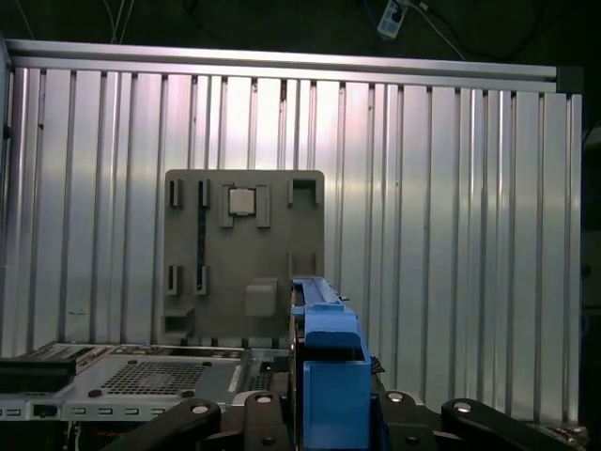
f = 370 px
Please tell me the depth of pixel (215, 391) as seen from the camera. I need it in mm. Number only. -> 340
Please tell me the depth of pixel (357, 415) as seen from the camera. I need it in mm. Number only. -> 117
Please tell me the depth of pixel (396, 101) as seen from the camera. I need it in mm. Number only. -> 508
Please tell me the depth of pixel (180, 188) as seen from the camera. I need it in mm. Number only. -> 478
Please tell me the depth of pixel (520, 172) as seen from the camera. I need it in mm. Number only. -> 512
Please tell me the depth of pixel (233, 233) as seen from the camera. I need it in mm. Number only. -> 484
